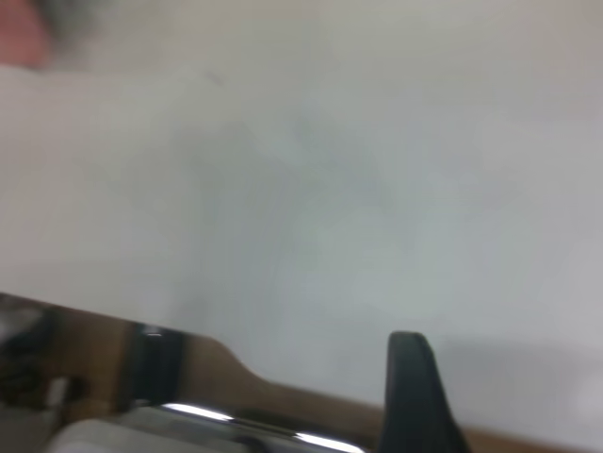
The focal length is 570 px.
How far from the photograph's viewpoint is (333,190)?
1.643ft

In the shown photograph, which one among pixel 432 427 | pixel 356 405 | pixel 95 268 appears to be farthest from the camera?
pixel 95 268

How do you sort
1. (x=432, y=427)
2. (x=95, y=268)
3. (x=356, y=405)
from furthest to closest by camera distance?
(x=95, y=268) > (x=356, y=405) > (x=432, y=427)

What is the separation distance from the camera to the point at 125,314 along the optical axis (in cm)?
51.2

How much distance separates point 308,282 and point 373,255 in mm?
60

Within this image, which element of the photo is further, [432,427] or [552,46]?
[552,46]

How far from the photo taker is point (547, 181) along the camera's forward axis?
1.537 feet

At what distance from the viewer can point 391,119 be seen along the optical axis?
0.50 m

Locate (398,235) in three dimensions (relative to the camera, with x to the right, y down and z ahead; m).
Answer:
(0.086, 0.003, 0.482)

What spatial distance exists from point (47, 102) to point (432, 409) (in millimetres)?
576

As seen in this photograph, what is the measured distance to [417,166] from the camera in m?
0.49

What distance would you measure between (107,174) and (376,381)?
311 mm

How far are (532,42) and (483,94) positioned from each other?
0.201 feet

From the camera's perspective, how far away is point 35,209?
0.55 meters

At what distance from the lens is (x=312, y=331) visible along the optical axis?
1.567 ft

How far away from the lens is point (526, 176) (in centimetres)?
47.3

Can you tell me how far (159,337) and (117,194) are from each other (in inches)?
5.55

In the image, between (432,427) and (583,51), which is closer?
(432,427)

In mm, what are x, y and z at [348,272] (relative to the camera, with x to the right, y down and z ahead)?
(44, 35, 483)

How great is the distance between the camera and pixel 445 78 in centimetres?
50.3

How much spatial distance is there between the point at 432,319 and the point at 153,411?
245 millimetres

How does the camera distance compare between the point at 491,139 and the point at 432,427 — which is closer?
the point at 432,427

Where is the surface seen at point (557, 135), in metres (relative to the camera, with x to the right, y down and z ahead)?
(0.214, -0.079, 0.475)
